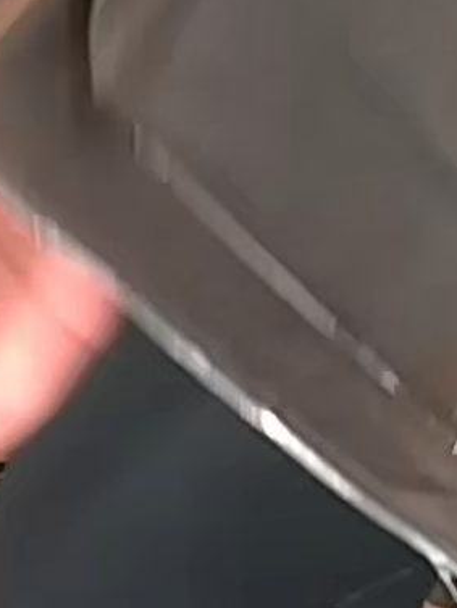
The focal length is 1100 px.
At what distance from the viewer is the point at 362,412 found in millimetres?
307

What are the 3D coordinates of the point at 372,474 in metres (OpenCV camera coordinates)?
(0.042, 0.050, 0.320)

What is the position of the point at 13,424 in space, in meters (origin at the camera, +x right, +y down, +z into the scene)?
(-0.065, 0.037, 0.330)

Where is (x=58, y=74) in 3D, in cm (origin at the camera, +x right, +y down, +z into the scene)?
(-3.8, -5.0, 24.6)

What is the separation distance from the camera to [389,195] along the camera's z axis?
0.271 meters

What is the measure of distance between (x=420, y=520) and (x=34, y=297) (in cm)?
13.6

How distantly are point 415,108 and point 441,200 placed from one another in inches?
1.00

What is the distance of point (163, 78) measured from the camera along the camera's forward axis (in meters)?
0.239

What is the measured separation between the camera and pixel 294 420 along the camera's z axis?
0.304m

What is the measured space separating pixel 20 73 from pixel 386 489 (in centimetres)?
16.2

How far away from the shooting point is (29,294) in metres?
0.326

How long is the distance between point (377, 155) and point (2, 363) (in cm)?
12.9

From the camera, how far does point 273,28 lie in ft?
0.782

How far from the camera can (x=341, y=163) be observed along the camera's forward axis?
0.857 feet

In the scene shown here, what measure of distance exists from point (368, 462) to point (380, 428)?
0.011 m

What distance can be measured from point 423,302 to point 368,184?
1.51 inches

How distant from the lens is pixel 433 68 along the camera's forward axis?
26.4cm

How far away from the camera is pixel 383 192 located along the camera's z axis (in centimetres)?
27.0
